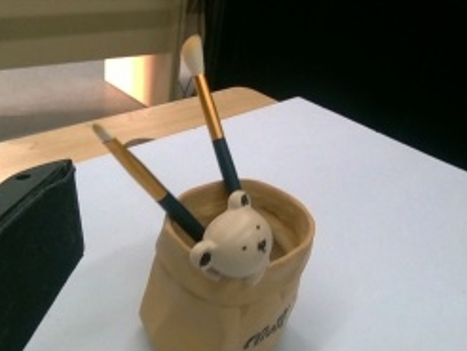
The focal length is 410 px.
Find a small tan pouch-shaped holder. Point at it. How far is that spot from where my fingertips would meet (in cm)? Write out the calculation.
Where the fingertips would meet: pixel (277, 174), depth ≈ 11.2 cm
Small tan pouch-shaped holder: pixel (215, 321), depth ≈ 17.9 cm
Ahead = object depth − fingertip depth = 17.9 − 11.2 = 6.7 cm
Right of the fingertips ≈ -2.1 cm
Down from the fingertips ≈ 6.5 cm
Distance = √(ahead² + right² + down²) = √(6.7² + (-2.1)² + 6.5²) = 9.6 cm
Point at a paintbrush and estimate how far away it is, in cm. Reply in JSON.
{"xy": [135, 169], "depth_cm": 17.4}
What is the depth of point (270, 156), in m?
0.424
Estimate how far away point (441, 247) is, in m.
0.336
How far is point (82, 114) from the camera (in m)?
1.957
